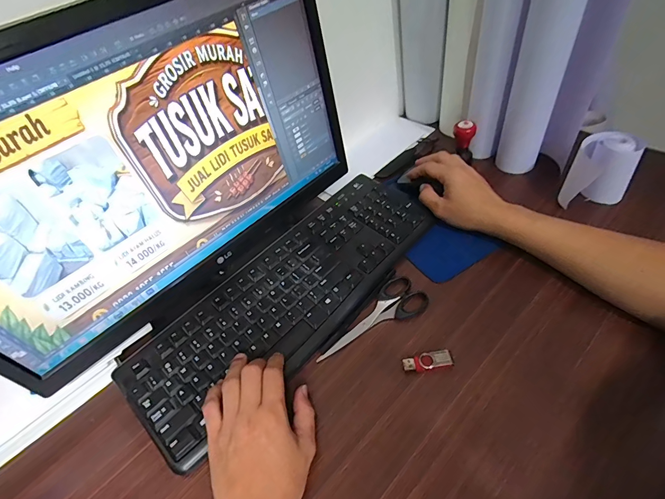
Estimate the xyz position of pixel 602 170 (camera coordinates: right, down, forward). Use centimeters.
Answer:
(35.2, -10.3, 46.7)

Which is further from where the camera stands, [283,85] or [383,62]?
[383,62]

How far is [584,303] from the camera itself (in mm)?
418

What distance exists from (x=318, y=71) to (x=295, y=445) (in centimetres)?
39.4

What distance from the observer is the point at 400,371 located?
398mm

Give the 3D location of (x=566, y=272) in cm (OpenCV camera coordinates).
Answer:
(28.3, 2.7, 43.2)

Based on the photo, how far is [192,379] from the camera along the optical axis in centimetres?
39.6

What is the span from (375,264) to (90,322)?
32.5 cm

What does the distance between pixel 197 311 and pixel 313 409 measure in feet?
0.625

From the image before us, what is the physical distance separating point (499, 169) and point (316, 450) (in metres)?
0.512

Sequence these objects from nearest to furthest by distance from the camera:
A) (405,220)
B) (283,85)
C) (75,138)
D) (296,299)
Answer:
(75,138) → (283,85) → (296,299) → (405,220)

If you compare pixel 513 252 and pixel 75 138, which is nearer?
pixel 75 138

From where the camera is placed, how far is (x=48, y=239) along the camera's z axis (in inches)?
11.83

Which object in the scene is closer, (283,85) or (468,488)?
(468,488)

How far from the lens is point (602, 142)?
47.2 centimetres

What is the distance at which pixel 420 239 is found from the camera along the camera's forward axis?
497mm

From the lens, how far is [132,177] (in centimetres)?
32.5

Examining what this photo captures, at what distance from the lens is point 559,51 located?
1.474 feet

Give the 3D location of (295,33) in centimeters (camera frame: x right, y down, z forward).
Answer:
(-3.9, -22.8, 37.7)

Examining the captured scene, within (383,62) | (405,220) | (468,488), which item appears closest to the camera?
(468,488)

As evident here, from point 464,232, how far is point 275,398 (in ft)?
1.085

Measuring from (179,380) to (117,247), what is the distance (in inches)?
6.34

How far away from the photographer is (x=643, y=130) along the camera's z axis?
77.6 cm
